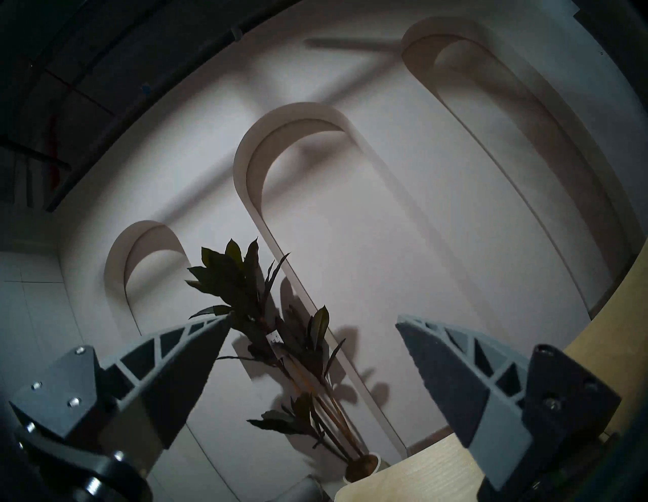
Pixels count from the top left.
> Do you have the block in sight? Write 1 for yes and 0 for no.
0
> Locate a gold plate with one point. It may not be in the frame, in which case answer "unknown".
unknown
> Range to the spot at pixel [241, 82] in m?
1.59 m.
